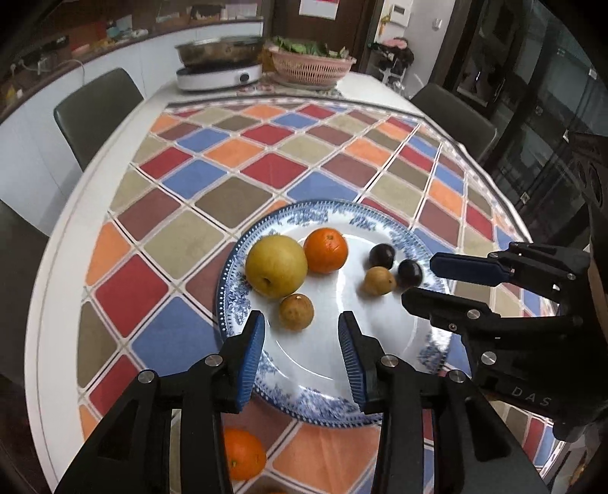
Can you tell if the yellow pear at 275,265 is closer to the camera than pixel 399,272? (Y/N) Y
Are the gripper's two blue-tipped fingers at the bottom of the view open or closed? Open
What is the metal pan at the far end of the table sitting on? A white, cooker-like appliance
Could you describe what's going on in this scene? A gripper reaches over a dining table covered in a colourful diamond pattern, where a patterned plate holds several round fruits. At the far end of the table are a metal pan and a woven-looking basket of greens, with dark chairs around the sides.
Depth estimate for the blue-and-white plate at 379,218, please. About 247 mm from the camera.
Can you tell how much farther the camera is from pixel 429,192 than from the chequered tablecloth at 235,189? Pixel 429,192 is farther by 57 mm.
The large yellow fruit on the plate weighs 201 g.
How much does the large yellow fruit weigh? 201 g
